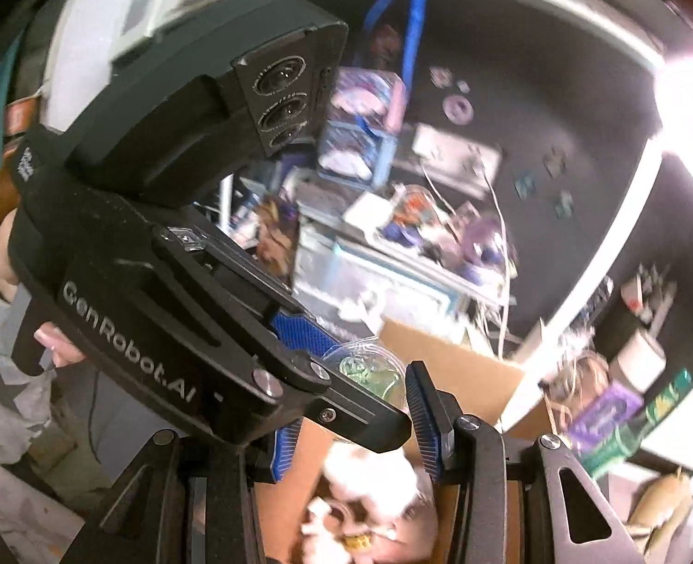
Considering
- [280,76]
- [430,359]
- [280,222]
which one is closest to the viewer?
[280,76]

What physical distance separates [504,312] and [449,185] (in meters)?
0.26

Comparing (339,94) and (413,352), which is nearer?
(413,352)

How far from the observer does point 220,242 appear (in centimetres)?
12.3

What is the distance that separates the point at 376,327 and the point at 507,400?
0.20 metres

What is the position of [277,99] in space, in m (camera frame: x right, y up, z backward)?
(-0.025, 0.065, -0.084)

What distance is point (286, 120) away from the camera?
0.10 metres

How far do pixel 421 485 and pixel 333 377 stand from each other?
0.24 metres

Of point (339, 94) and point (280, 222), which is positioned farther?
point (280, 222)

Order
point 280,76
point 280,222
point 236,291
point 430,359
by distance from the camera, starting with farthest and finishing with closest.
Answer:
point 280,222 → point 430,359 → point 236,291 → point 280,76

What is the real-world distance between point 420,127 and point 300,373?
505 millimetres

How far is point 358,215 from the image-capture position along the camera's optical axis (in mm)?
373

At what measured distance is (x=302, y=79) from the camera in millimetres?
81

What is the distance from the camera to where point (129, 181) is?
2.34 inches

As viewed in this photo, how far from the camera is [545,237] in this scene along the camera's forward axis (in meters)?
0.41

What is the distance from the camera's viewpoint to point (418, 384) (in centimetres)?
10.1

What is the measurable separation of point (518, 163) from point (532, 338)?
28.9 cm

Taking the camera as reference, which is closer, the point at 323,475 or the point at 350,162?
the point at 323,475

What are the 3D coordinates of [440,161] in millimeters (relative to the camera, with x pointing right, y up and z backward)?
(170, 222, -470)

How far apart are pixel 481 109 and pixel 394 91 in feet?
0.57

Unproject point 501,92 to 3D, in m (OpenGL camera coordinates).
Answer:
(0.257, 0.326, -0.350)

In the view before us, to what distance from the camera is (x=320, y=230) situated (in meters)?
0.44

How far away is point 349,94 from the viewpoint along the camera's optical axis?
33.7cm
